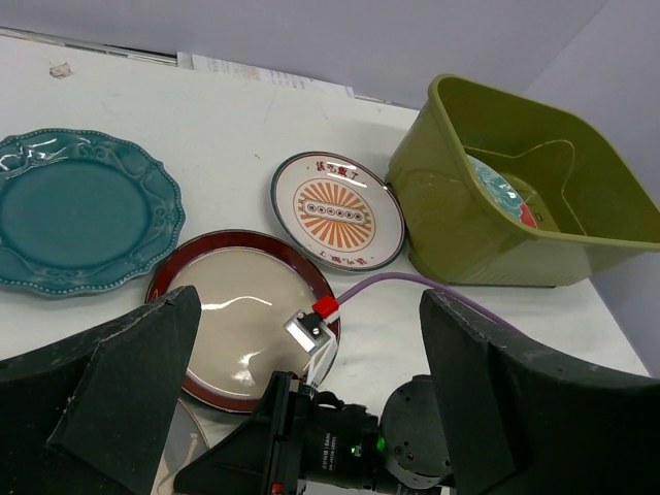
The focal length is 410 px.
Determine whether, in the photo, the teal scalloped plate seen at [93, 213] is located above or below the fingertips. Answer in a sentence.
The teal scalloped plate seen at [93, 213] appears above the fingertips in the photo.
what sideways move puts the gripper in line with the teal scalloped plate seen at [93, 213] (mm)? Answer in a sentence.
Compared with the fingertips, the teal scalloped plate seen at [93, 213] sits off to the side by 235mm to the left.
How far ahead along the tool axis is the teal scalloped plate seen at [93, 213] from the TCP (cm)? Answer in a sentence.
Depth-wise, along the approach, the teal scalloped plate seen at [93, 213] lies in front of the fingers by 21cm.
